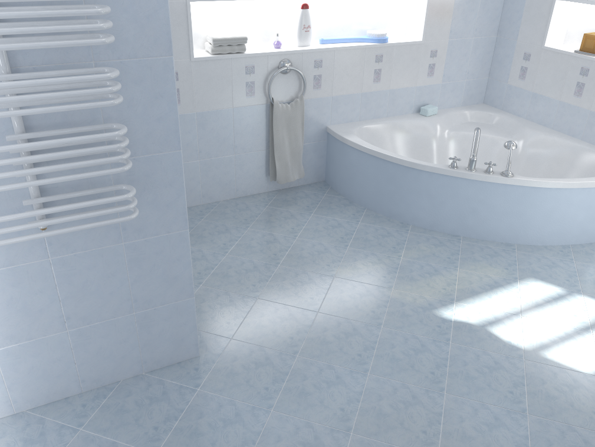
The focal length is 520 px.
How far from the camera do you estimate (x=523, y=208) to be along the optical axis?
3.21 metres

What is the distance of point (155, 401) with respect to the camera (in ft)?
7.08

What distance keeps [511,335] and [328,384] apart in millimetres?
979

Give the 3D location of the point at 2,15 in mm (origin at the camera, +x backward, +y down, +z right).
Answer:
(-1362, -540, -767)

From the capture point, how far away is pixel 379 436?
204 centimetres

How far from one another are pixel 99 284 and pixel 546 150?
3.24m

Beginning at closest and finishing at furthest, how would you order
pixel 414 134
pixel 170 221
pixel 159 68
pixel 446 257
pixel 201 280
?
pixel 159 68 < pixel 170 221 < pixel 201 280 < pixel 446 257 < pixel 414 134

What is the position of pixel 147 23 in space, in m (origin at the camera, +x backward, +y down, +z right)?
(-1.66, -0.63, -0.47)

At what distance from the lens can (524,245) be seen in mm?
3313

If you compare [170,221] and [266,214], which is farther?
[266,214]

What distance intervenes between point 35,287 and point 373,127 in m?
2.74

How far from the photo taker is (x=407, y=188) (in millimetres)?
3418

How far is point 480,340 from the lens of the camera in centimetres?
253

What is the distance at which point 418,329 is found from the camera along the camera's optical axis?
8.49ft

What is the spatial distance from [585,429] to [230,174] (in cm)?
256

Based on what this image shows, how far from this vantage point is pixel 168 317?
2.22 metres

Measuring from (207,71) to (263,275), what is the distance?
1.34 meters

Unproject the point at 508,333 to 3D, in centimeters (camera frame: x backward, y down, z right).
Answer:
(-258, 54, 104)

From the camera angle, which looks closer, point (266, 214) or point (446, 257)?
point (446, 257)

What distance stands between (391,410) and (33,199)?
1.57 m

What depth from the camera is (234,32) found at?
11.3 ft

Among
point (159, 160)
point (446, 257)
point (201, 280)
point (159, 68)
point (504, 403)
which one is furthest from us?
point (446, 257)
